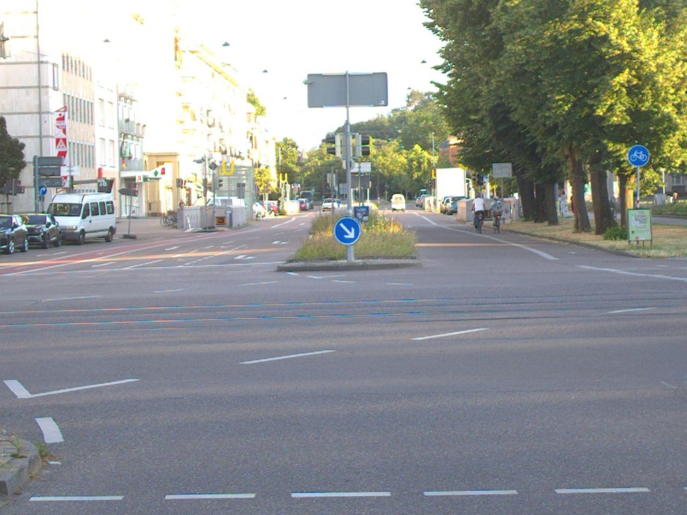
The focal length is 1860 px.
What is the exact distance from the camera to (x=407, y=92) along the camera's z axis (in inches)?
1818

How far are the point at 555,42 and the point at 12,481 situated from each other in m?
50.6

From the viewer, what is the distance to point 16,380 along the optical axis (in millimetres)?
16484

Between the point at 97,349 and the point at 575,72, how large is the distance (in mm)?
42740

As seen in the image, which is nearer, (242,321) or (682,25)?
(242,321)

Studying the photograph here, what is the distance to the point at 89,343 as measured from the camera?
19.9 meters

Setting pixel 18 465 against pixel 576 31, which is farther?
pixel 576 31

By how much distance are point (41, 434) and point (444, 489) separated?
367cm

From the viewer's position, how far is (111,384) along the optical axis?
16185 mm

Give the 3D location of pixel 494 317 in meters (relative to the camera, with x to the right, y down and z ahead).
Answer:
(1.86, 0.74, 23.02)

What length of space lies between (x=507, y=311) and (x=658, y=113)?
36.3 m

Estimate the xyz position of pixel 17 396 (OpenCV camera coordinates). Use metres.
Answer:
(-2.66, 1.13, 15.32)

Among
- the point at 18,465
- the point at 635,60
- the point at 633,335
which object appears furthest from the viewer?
the point at 635,60

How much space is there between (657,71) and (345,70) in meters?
14.1

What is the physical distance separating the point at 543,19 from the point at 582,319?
40.6 m

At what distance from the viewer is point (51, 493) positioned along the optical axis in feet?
33.5

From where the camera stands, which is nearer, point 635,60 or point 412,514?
point 412,514

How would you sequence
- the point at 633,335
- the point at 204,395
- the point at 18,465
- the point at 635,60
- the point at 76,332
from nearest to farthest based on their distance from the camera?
the point at 18,465 → the point at 204,395 → the point at 633,335 → the point at 76,332 → the point at 635,60

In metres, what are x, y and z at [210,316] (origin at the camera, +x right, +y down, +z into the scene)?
(-1.77, 0.77, 24.78)

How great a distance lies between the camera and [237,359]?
708 inches

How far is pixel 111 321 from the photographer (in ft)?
80.3

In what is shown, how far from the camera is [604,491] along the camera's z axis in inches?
398

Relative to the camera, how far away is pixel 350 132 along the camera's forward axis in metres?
46.2
